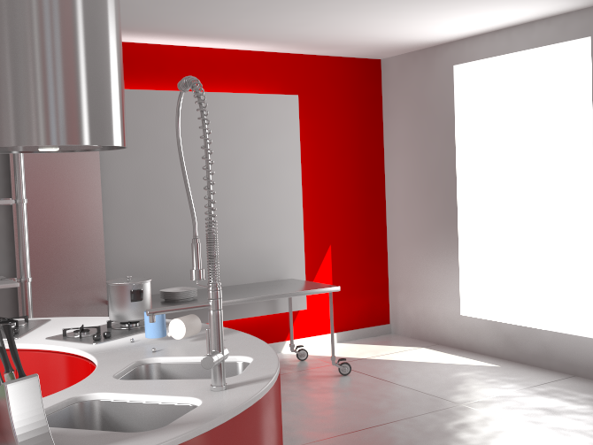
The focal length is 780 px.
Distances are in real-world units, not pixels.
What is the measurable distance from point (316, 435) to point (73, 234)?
7.46 ft

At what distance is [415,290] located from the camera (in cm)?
711

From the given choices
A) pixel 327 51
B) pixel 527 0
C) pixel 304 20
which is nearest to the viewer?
pixel 527 0

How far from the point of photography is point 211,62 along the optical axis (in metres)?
6.47

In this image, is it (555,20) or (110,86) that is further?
(555,20)

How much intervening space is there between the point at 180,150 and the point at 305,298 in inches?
169

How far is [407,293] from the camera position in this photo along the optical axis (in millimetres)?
7210

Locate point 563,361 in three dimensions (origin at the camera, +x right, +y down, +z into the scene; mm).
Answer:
(1959, 1021, 5662)

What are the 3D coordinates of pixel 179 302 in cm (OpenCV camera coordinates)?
(-80, 55, 545)

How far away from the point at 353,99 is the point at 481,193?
4.84 ft

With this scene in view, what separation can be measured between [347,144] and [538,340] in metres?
2.49

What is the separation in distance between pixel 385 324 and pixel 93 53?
486cm

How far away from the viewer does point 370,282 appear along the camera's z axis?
24.1ft

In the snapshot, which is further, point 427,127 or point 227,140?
point 427,127

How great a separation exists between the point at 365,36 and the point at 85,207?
8.21 ft

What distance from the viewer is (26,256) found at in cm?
516

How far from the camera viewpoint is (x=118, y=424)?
2313mm

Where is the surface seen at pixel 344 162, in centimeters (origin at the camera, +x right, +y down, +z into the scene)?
(44, -55, 716)

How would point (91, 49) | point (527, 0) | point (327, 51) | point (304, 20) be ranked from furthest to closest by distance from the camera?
point (327, 51) > point (304, 20) > point (527, 0) > point (91, 49)

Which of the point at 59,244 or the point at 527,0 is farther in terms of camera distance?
the point at 59,244

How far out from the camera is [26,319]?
3.62 m

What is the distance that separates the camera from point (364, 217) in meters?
7.29

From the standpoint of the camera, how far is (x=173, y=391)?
230 centimetres
